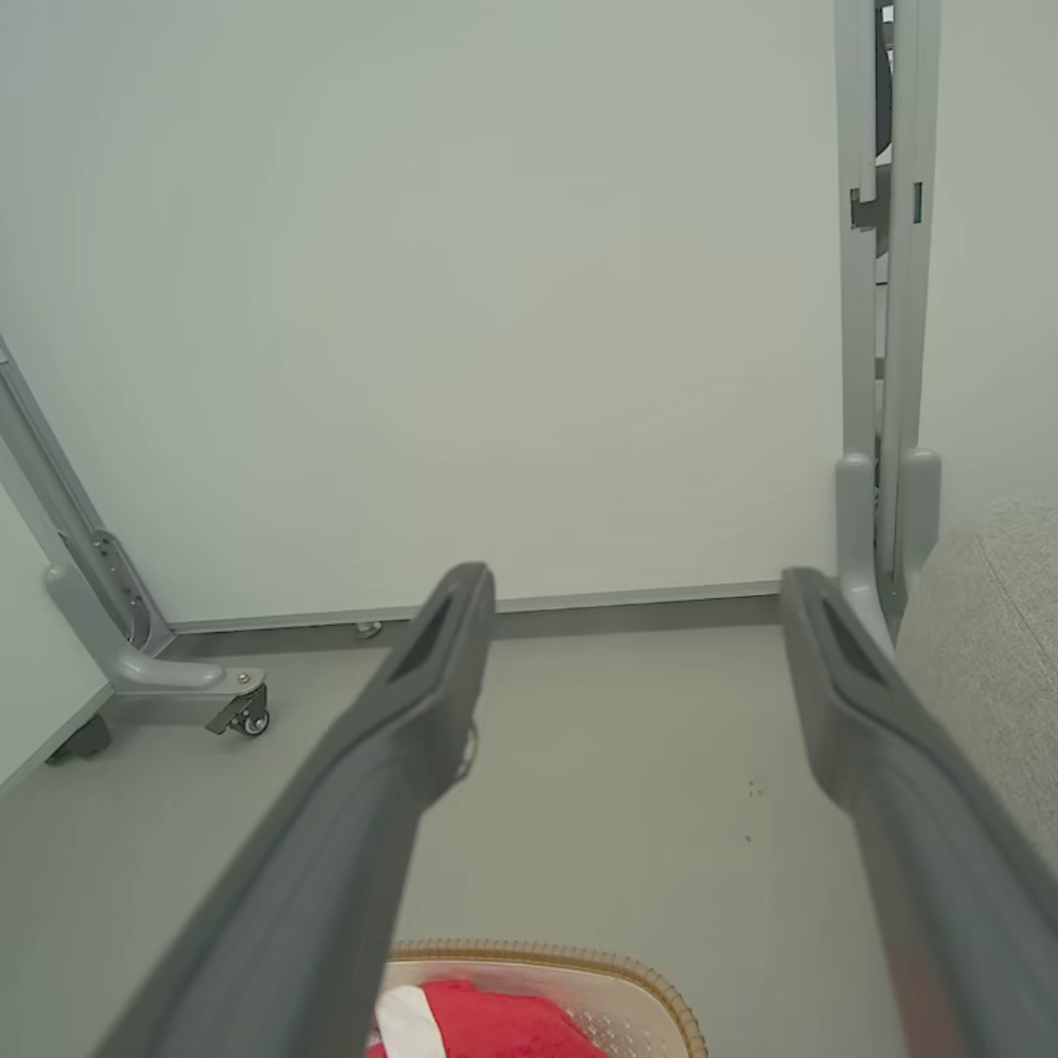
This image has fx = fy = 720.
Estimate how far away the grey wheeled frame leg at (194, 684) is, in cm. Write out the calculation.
True span ≈ 27.8 cm
Edges: (62, 612), (268, 725)
Apparent span = √((268 − 62)² + (725 − 612)²) = 235 px
Distance from the camera = focal length × true span ÷ apparent span = 720 × 27.8 ÷ 235 = 85.2 cm
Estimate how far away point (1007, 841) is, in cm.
6.8
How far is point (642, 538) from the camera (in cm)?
86.2
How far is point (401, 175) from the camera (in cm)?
69.3
